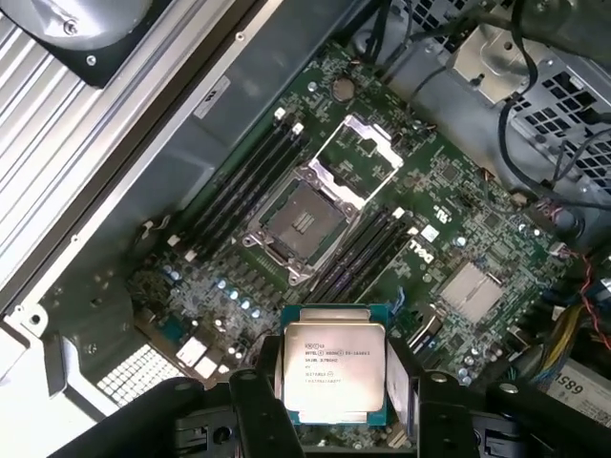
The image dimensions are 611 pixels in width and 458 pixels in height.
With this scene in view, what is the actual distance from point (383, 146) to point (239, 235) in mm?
150

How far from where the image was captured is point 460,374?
0.348 metres

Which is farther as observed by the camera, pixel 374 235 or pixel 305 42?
pixel 374 235

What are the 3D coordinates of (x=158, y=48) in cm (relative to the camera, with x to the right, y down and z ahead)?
(-14.2, -17.9, 36.1)

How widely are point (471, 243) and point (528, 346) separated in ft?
0.352

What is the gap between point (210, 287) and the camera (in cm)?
35.2

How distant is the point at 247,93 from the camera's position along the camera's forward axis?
0.912ft

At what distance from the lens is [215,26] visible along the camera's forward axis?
0.190 m

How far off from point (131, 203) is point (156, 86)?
17.4cm

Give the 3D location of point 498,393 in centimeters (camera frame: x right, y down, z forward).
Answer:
(5.5, 4.6, 10.6)

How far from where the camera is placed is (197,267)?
34.9 centimetres

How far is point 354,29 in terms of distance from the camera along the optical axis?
0.351m

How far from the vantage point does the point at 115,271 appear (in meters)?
0.308

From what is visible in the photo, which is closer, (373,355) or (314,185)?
(373,355)

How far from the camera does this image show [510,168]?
0.345 meters

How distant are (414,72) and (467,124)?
70 mm

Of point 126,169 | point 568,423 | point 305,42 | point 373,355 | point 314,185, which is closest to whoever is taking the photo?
point 568,423
